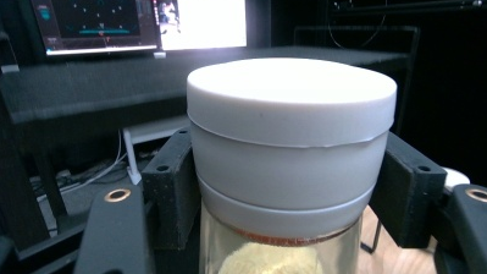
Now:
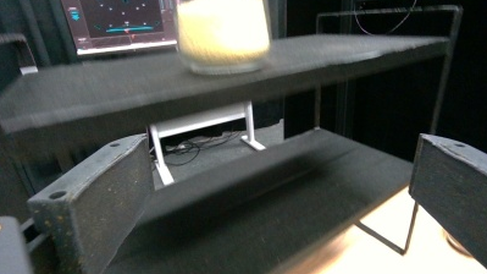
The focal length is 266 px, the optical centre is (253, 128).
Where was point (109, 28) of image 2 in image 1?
[82, 29]
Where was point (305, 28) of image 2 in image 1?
[282, 39]
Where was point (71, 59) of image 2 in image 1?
[39, 59]
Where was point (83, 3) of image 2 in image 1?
[55, 2]
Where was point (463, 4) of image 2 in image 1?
[421, 26]
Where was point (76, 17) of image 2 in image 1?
[46, 16]
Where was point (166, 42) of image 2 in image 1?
[143, 46]
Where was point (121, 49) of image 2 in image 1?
[95, 51]
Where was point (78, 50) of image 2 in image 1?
[48, 51]
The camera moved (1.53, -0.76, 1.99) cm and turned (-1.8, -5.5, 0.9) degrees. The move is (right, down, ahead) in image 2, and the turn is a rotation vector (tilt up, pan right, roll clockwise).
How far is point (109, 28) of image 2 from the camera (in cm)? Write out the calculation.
Match in image 1: (82, 29)
Lens distortion: small
Without the rotation = (82, 29) rotated by (1.8, 5.5, -0.9) degrees = (113, 27)
Disparity in x = 113 - 109 = 4 px, too small to triangulate
Estimated depth ≈ 180.7 cm
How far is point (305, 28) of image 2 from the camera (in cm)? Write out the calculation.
Match in image 1: (282, 39)
Lens distortion: small
Without the rotation = (282, 39) rotated by (1.8, 5.5, -0.9) degrees = (307, 28)
Disparity in x = 307 - 305 = 2 px, too small to triangulate
Estimated depth ≈ 151.6 cm
